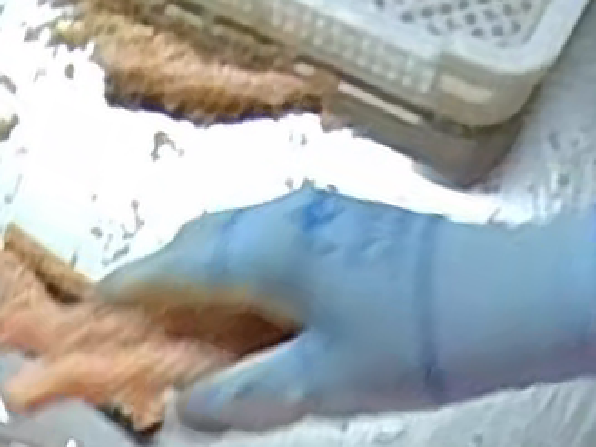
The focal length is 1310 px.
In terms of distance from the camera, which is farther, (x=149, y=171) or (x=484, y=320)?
(x=149, y=171)

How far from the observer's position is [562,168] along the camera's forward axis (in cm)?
68.1

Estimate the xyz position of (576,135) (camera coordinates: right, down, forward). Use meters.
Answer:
(0.140, -0.044, 0.688)

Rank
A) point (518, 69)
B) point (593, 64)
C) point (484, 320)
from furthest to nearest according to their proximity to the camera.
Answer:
1. point (593, 64)
2. point (518, 69)
3. point (484, 320)

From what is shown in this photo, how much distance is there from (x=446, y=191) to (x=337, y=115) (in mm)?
66

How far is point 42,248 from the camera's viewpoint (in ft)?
2.056

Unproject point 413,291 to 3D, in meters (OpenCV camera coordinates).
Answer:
(0.035, 0.021, 0.410)

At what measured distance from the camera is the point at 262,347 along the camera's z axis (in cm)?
43.4

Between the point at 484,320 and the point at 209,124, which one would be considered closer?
the point at 484,320

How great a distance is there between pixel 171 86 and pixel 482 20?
165 mm

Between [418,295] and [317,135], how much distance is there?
0.267 m

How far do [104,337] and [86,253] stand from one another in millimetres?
177

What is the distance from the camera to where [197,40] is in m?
0.682

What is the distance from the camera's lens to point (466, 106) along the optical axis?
0.670m

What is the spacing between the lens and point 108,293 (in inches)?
17.95

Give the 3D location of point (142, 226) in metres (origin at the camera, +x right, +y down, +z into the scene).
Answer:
(-0.076, 0.001, 0.639)

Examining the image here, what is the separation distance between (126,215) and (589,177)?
234 mm

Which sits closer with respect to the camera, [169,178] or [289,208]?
[289,208]

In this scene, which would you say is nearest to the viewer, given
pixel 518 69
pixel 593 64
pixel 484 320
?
pixel 484 320

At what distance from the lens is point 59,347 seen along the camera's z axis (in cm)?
45.5

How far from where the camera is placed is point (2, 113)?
658 mm

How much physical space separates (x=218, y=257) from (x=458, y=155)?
267 mm

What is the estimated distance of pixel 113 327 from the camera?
456mm
